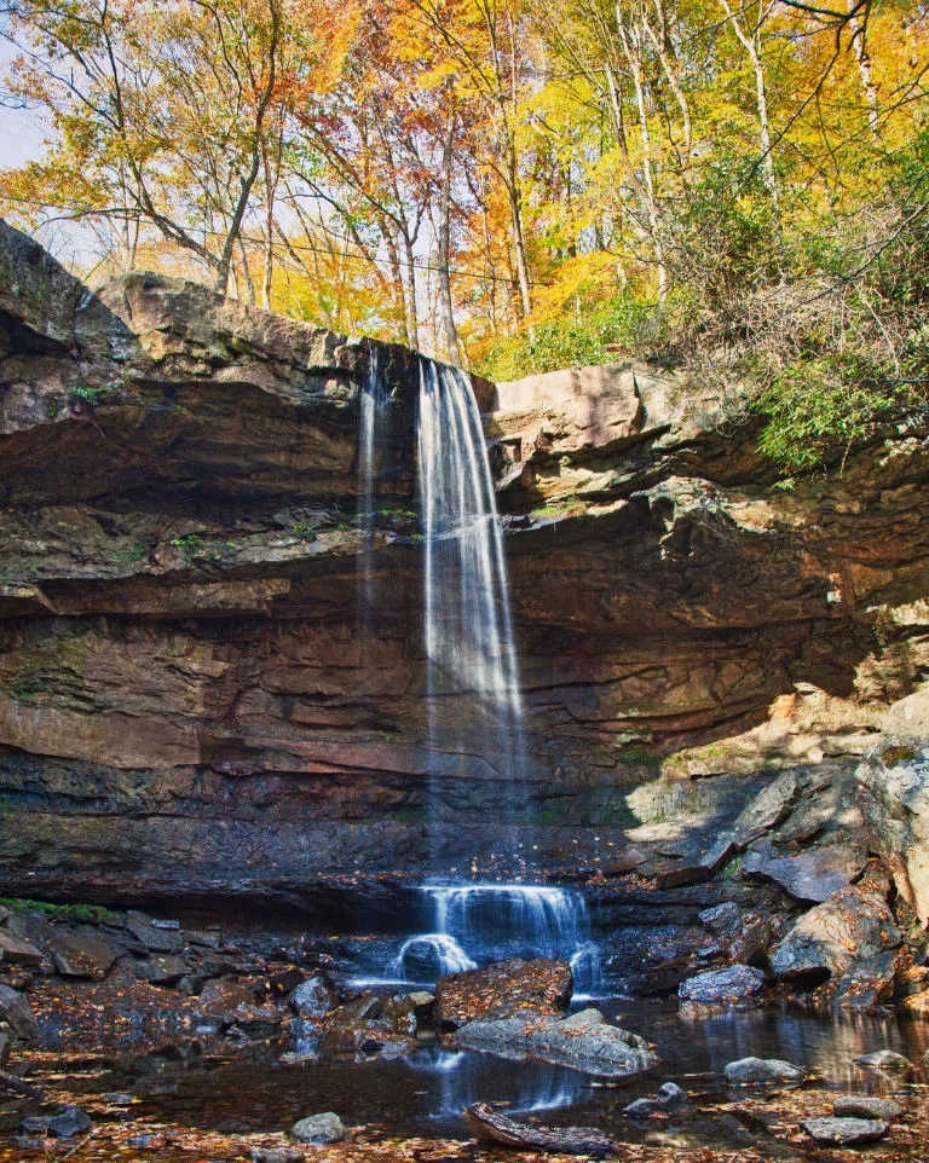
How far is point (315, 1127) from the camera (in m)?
4.711
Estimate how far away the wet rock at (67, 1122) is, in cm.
479.3
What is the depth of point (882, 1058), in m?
5.805
